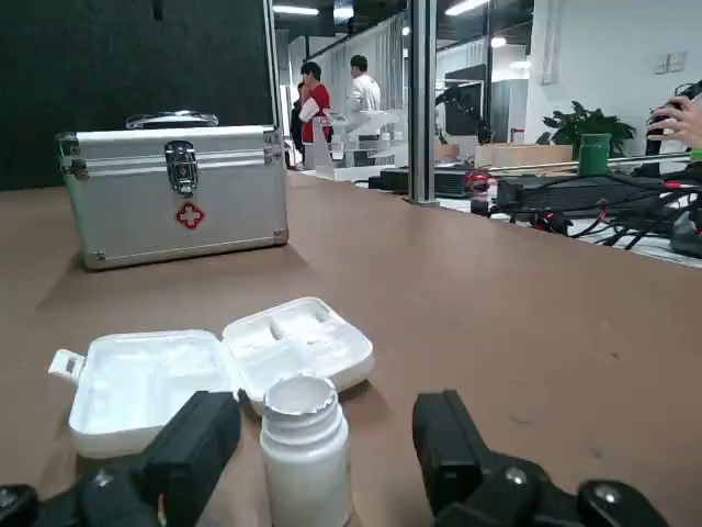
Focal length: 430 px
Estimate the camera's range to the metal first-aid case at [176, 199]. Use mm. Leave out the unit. 510
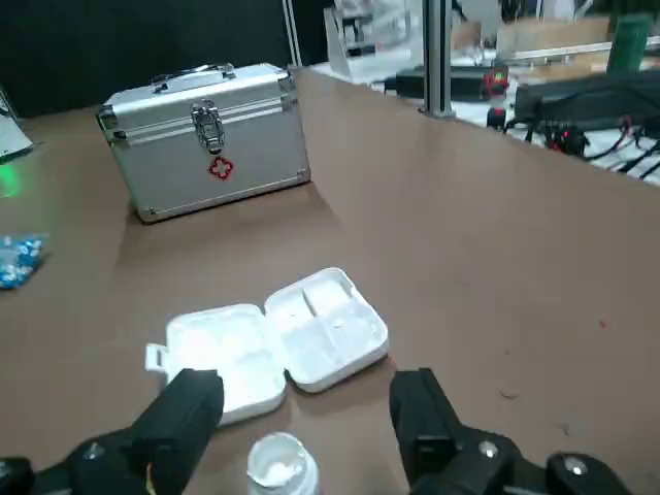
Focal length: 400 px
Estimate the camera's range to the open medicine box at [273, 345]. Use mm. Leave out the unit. 302
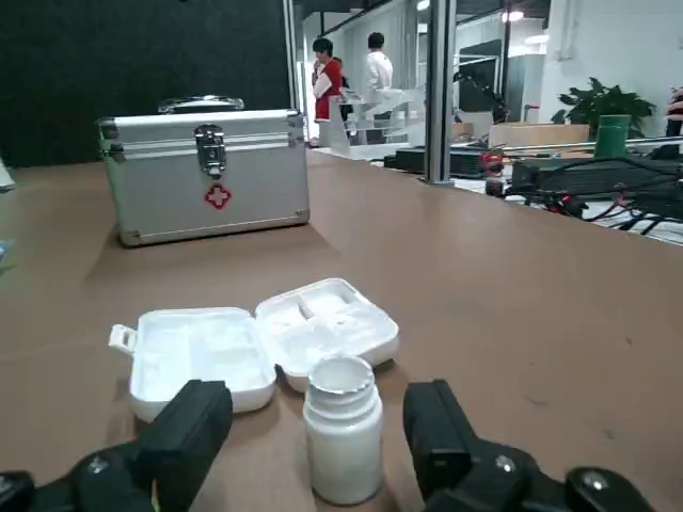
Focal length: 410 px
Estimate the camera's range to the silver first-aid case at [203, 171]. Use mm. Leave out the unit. 519
